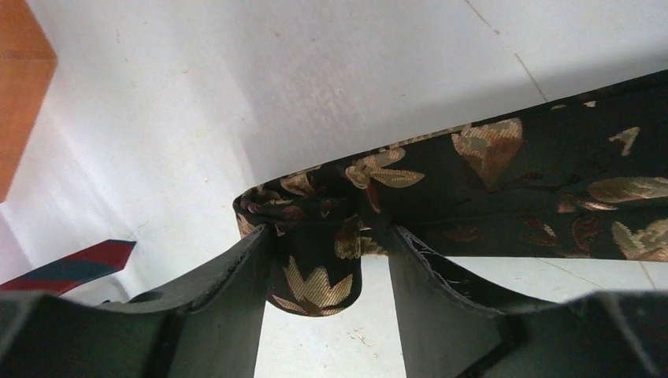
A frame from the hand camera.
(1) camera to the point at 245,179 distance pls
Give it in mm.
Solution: about 195mm
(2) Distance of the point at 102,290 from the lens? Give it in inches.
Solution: about 12.7in
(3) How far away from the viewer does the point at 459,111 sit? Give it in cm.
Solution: about 12.3cm
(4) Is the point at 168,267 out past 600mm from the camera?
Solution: no
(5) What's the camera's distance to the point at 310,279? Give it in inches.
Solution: about 5.3in
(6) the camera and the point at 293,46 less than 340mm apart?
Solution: yes
